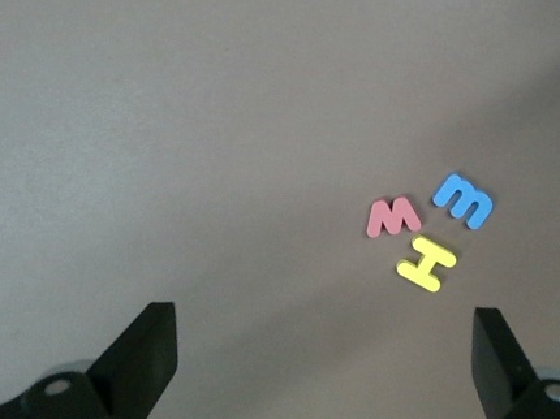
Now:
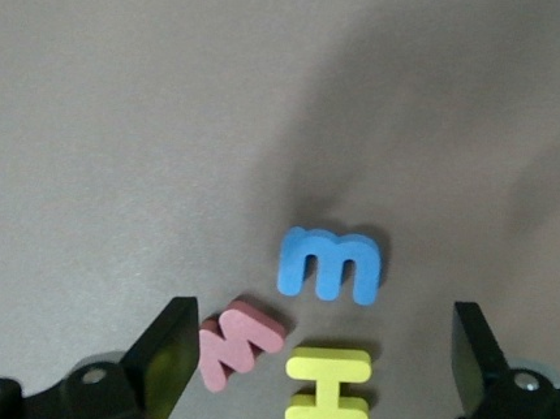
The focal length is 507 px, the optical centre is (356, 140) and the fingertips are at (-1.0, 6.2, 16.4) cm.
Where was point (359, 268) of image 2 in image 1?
[479, 208]
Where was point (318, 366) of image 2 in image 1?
[429, 248]
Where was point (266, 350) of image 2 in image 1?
[409, 227]
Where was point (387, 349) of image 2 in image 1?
[471, 255]
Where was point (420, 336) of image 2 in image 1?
[491, 256]
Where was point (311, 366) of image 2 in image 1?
[426, 246]
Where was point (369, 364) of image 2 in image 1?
[456, 259]
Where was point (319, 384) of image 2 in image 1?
[425, 258]
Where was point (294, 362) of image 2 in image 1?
[419, 240]
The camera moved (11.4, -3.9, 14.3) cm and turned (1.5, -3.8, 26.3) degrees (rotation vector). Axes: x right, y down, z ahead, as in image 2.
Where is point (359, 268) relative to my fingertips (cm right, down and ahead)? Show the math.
Match in image 1: (479, 208)
Lens distortion: small
Without the rotation = (479, 208) rotated by (-1.5, 3.8, -26.3) degrees = (535, 152)
Shift in x = 535 - 359 = 176 px
Pixels from centre = 535 - 356 = 179 px
Depth = (focal length * move right - pixels from centre * move ahead) / shift = (507 * 11.4 - 179 * 14.3) / 176 = (5779.8 - 2559.7) / 176 = 3220.1 / 176 = 18.3 cm
Right of the camera = (x - centre x) * depth / focal length = (359 - 356) * 18.3 / 507 = 0.1 cm
Down from the camera = (y - centre y) * depth / focal length = (268 - 140) * 18.3 / 507 = 4.6 cm
From the fingertips = (right, down, depth) - fingertips = (0.1, 4.6, 18.3) - (-1.0, 6.2, 16.4) = (1.1, -1.6, 1.9) cm
If I closed now, would that point be between the fingertips? no
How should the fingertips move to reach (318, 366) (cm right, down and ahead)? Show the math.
Match in image 1: (429, 248)
Lens distortion: small
Without the rotation = (429, 248) rotated by (-1.5, 3.8, -26.3) degrees = (507, 211)
Shift in x = 507 - 318 = 189 px
Pixels from centre = 507 - 356 = 151 px
Depth = (focal length * move right - pixels from centre * move ahead) / shift = (507 * 11.4 - 151 * 14.3) / 189 = (5779.8 - 2159.3) / 189 = 3620.5 / 189 = 19.2 cm
Right of the camera = (x - centre x) * depth / focal length = (318 - 356) * 19.2 / 507 = -1.4 cm
Down from the camera = (y - centre y) * depth / focal length = (366 - 140) * 19.2 / 507 = 8.6 cm
From the fingertips = (right, down, depth) - fingertips = (-1.4, 8.6, 19.2) - (-1.0, 6.2, 16.4) = (-0.4, 2.4, 2.8) cm
If I closed now, would that point be between the fingertips? no
